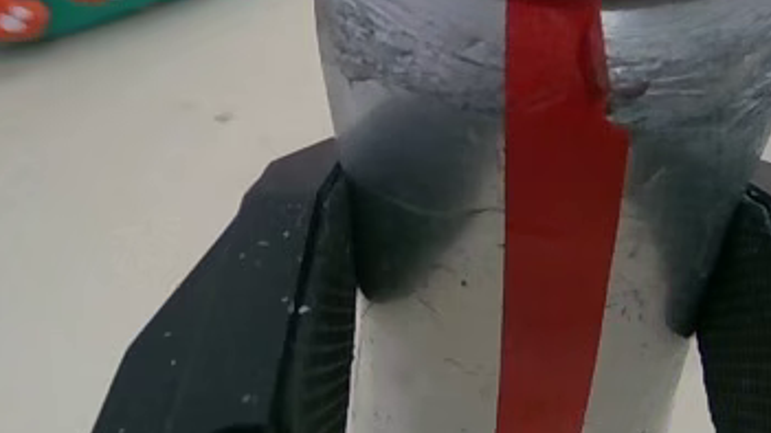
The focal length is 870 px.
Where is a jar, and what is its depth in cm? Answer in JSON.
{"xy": [556, 47], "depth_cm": 6.3}
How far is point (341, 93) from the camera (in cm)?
7.7
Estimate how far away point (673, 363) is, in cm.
9.4
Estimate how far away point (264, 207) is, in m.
0.08
